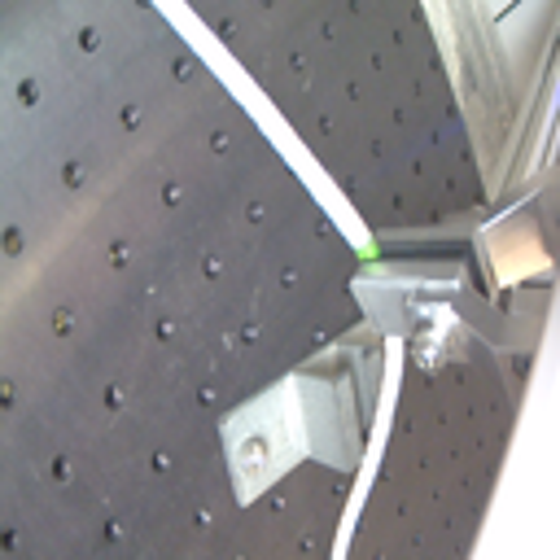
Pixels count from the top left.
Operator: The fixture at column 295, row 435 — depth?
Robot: The camera is 17.5 centimetres from the fixture at column 295, row 435.
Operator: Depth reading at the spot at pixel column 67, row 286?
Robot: The spot at pixel column 67, row 286 sits about 12.7 centimetres away.
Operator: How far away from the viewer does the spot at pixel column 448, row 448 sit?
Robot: It's 24.9 centimetres away.
